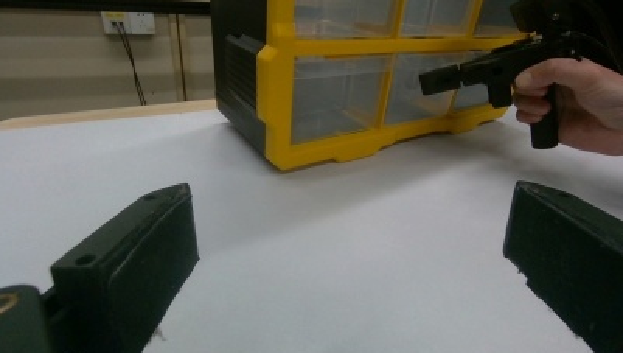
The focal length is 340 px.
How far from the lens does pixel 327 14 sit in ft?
0.909

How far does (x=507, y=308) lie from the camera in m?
0.209

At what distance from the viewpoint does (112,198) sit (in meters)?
0.275

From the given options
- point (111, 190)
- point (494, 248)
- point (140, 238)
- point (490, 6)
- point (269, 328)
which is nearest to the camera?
point (140, 238)

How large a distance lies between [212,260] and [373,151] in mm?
217

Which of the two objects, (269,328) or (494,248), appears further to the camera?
(494,248)

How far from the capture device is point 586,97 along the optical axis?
0.961ft

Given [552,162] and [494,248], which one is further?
[552,162]

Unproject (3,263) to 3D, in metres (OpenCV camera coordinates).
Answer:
(-0.190, 0.054, 0.210)

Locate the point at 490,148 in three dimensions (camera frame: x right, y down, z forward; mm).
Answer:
(228, -36, 425)

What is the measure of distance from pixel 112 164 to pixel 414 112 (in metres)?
0.325

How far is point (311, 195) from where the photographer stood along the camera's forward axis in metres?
0.302

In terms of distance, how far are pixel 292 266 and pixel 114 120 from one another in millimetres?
304

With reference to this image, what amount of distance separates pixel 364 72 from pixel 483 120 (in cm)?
25.8

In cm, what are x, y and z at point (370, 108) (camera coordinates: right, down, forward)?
(6.3, -7.3, 36.1)

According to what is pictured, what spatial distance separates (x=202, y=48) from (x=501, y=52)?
1.398m

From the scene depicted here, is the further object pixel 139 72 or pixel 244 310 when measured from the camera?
pixel 139 72

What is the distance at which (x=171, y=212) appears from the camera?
0.255 ft

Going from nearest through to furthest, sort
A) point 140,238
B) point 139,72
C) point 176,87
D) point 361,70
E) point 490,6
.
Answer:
point 140,238 → point 361,70 → point 490,6 → point 139,72 → point 176,87

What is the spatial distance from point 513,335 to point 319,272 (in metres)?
0.120

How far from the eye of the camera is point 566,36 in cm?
29.9

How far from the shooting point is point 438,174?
0.353m

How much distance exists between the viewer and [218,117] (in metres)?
0.435
